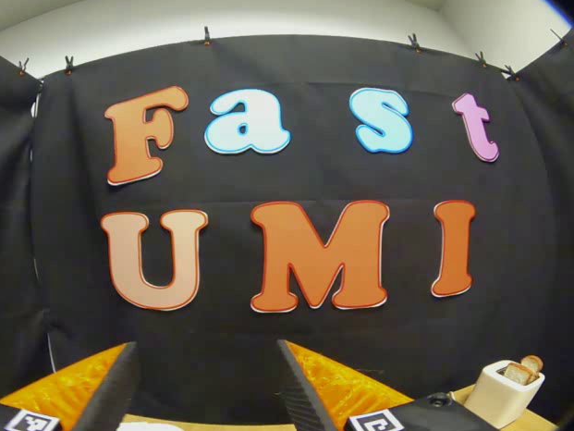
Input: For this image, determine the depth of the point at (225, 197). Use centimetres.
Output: 77.0 cm
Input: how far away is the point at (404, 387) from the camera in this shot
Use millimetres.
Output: 706 mm
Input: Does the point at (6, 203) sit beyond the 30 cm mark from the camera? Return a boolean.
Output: true
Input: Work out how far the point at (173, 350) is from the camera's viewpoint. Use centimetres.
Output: 72.1 cm
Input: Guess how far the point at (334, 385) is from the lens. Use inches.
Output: 4.0 in
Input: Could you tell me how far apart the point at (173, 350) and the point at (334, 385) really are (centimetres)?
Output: 79.1 cm
